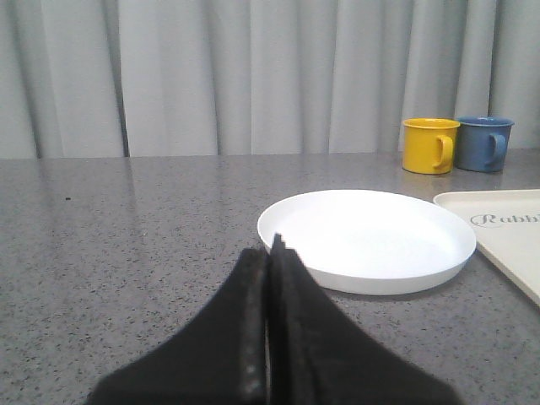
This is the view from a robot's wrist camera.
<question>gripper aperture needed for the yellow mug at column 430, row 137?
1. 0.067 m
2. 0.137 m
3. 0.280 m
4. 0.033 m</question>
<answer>1</answer>
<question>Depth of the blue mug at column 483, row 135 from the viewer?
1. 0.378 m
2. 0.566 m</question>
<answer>2</answer>
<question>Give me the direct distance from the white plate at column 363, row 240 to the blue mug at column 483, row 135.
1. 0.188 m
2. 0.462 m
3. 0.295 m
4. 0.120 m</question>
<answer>3</answer>
